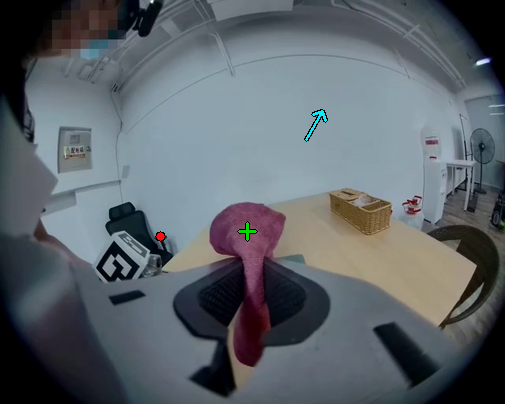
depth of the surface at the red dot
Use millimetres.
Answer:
about 1189 mm
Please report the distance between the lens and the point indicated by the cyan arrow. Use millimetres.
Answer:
about 850 mm
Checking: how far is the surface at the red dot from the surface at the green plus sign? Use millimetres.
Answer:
about 1642 mm
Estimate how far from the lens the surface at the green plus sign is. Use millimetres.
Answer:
about 105 mm
